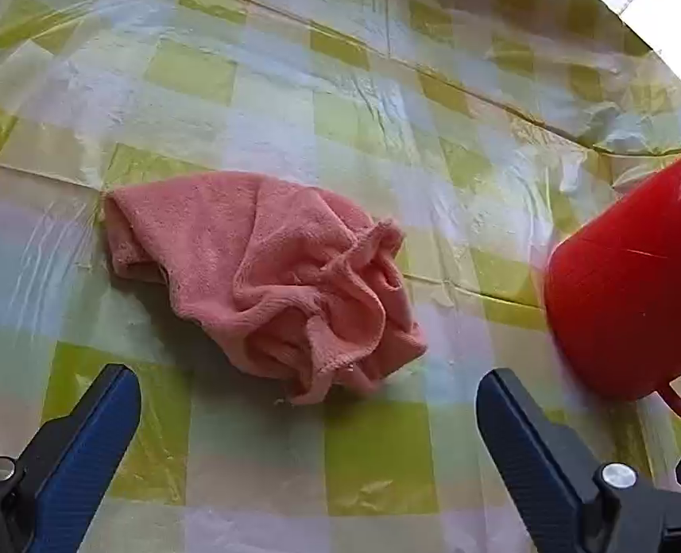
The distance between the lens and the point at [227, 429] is 18.0 centimetres.
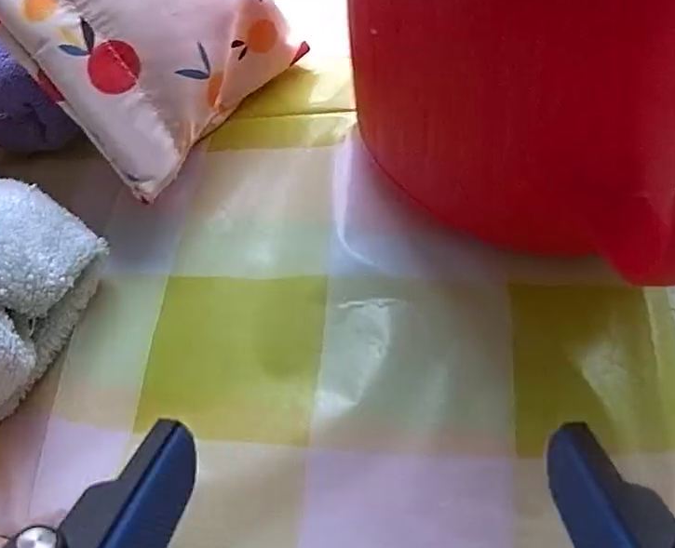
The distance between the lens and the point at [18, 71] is 18.1 centimetres.
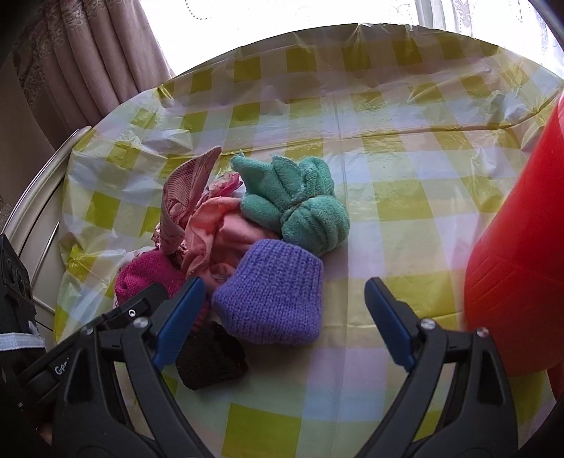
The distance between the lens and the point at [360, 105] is 31.4 centimetres.
